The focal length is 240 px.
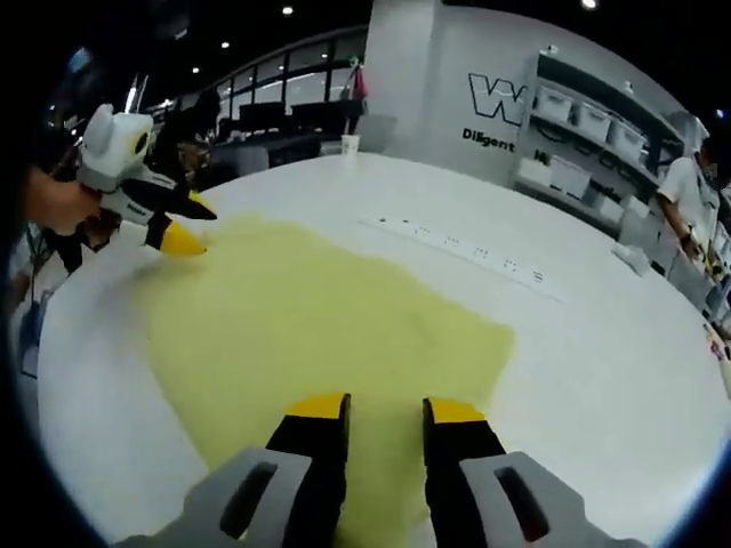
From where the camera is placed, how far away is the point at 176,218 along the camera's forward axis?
328 mm

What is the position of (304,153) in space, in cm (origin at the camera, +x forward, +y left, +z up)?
(193.8, 70.1, 123.5)

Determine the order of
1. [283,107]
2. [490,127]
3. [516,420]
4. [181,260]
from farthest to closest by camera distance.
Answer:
1. [283,107]
2. [490,127]
3. [181,260]
4. [516,420]

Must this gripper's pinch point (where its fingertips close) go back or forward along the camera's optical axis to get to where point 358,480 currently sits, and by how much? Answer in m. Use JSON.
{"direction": "back", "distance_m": 0.036}

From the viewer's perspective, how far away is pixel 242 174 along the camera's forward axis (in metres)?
1.863

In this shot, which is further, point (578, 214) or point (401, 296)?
point (578, 214)

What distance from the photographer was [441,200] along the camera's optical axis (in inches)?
17.91

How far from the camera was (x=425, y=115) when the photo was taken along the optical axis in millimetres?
1932

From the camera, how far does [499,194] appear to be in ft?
1.972

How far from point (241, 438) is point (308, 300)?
12.1 cm

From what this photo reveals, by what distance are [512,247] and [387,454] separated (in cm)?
33.3

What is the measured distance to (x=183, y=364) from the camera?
0.405 feet

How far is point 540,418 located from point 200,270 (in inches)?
13.24

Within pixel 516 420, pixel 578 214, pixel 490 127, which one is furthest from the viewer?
pixel 490 127

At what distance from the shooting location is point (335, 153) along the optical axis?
6.456ft

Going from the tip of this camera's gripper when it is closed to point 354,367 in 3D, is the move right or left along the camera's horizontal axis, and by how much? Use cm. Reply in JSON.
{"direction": "left", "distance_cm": 2.7}

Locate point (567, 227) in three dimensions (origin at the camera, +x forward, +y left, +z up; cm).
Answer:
(49.2, -50.3, 15.6)

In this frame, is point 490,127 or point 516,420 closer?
point 516,420

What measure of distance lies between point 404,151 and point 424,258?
2.237 meters

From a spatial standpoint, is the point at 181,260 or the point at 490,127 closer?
the point at 181,260

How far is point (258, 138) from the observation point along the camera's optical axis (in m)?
1.815

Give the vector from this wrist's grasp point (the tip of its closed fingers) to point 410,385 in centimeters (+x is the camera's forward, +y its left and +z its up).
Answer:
(1.4, -0.8, -0.7)

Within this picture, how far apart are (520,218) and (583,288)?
0.242 meters

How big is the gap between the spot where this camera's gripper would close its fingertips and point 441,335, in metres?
0.065

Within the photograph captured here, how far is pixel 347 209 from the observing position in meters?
0.367

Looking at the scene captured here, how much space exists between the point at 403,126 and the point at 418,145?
24.8 centimetres

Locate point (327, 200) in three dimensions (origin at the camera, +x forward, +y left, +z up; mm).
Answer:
(396, 91, 149)
